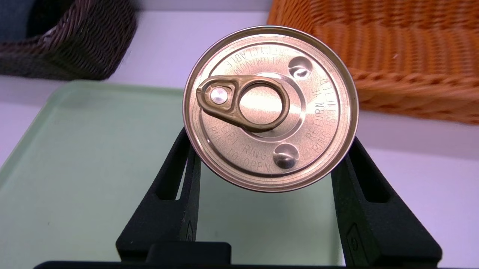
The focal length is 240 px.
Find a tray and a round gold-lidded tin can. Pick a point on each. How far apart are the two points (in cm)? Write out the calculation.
Tray: pixel (84, 163), depth ~ 28.6 cm
Round gold-lidded tin can: pixel (270, 98), depth ~ 9.8 cm
Offset across the image ~ 20.4 cm
Depth offset = 28.6 - 9.8 = 18.8 cm
Straight-line distance = sqrt(offset across the image**2 + depth offset**2) = sqrt(20.4**2 + 18.8**2) = 27.7 cm
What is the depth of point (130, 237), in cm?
7.1
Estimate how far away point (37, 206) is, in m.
0.27
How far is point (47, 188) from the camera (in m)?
0.28
